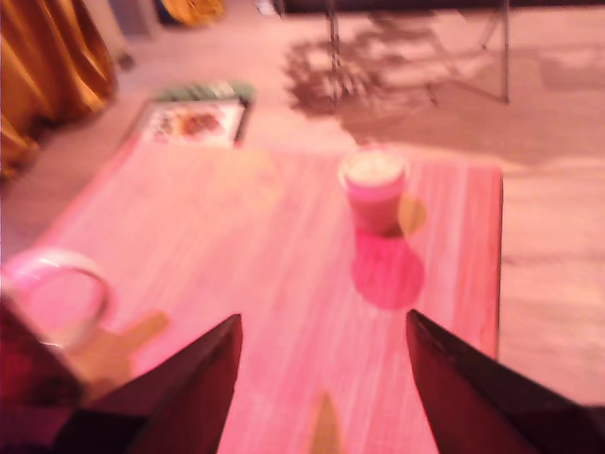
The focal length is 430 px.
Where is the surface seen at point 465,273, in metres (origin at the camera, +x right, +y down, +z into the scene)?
(0.081, 0.022, 0.216)

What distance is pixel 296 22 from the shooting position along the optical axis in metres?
2.152

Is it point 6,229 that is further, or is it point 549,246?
point 6,229

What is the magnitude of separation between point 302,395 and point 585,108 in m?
1.634

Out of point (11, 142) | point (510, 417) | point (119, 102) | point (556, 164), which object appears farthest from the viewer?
point (119, 102)

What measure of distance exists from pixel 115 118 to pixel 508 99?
1496mm

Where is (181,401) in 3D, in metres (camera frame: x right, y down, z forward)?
(-0.025, 0.034, 0.085)

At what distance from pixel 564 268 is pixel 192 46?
1866 mm

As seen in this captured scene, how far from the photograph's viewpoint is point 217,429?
0.345 ft

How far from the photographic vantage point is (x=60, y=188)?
147.4 cm

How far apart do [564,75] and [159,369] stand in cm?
187.8

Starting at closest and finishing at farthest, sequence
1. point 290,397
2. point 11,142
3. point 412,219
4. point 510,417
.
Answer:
point 510,417 → point 290,397 → point 412,219 → point 11,142

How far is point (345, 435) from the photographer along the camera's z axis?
17.3 cm

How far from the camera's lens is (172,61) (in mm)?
2015

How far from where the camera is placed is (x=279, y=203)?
268 mm

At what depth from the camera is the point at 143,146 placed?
33.2 cm

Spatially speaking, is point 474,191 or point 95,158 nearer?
point 474,191

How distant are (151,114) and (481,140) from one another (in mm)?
1243

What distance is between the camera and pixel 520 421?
6.8 cm

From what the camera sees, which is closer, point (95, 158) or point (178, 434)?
point (178, 434)

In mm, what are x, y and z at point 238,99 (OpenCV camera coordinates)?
(-270, -528, 1720)

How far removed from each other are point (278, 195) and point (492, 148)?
4.175 feet

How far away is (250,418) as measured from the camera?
182mm
